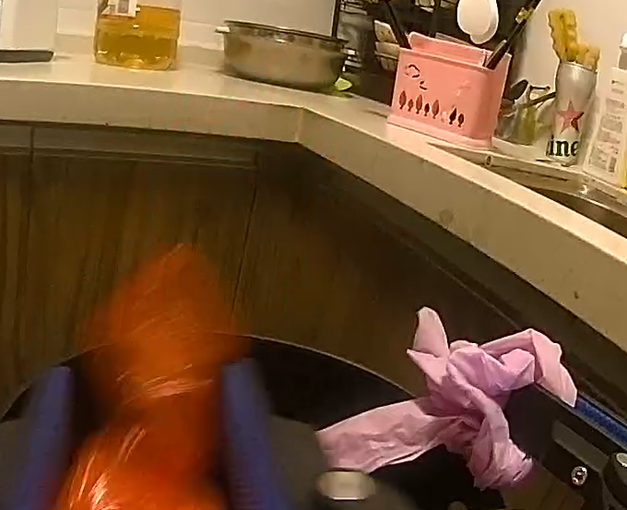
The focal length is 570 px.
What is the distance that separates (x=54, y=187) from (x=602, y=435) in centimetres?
65.6

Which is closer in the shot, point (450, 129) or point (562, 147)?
point (450, 129)

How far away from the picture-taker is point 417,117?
77.5 cm

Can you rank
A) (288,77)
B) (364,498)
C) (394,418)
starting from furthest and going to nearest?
(288,77)
(394,418)
(364,498)

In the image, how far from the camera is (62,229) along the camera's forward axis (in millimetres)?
666

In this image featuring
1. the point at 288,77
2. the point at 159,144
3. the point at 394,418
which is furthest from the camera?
the point at 288,77

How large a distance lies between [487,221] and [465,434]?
30.0 cm

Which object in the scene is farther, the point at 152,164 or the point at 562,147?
the point at 562,147

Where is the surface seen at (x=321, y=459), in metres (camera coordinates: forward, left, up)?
(0.097, -0.003, -0.036)

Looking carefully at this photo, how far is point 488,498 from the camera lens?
245mm

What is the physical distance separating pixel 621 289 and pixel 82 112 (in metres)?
0.57

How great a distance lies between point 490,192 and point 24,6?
2.424 feet

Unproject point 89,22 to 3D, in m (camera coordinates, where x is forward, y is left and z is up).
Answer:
(1.056, 0.446, 0.494)

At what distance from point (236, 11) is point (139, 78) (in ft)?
1.87

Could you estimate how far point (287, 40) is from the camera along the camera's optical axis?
1.03m

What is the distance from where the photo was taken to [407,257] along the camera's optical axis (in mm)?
581

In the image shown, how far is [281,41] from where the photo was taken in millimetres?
1031

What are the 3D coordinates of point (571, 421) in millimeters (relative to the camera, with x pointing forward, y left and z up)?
(148, -77, -46)

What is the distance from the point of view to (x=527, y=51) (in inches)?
42.34

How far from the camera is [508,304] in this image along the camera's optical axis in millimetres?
459

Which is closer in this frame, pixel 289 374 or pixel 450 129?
pixel 289 374

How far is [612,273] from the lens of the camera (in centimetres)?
33.5

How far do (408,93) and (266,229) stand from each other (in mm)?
280
